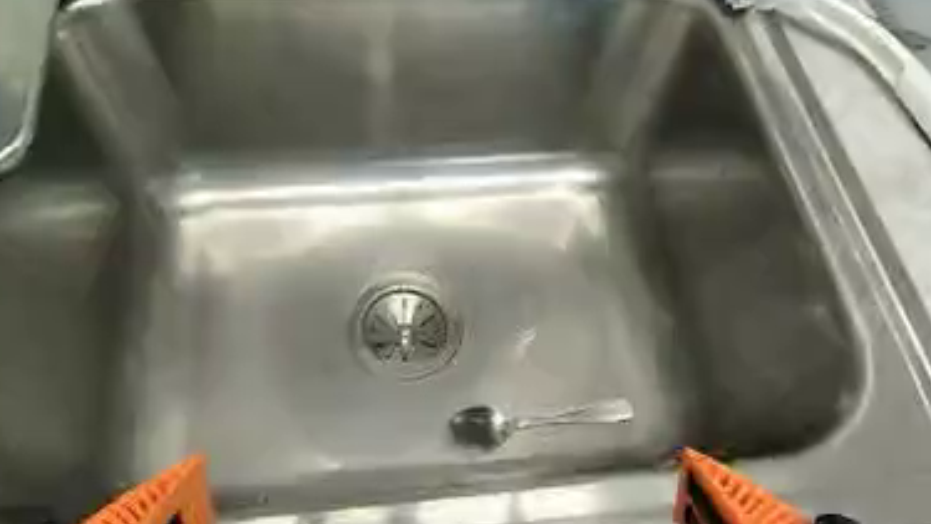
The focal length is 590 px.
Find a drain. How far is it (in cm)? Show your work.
Location: (405, 331)
Opposite edges: (371, 288), (434, 372)
Size in pixels = sqrt((434 - 371)**2 + (372 - 288)**2) = 105 px
True size ~ 10.6 cm
Depth = focal length * true size / size in pixels = 590 * 10.6 / 105 = 59.6 cm
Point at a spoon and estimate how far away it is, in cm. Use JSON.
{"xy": [482, 428], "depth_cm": 53.4}
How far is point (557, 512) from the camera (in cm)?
30.6
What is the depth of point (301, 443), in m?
0.53
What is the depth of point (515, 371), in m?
0.56
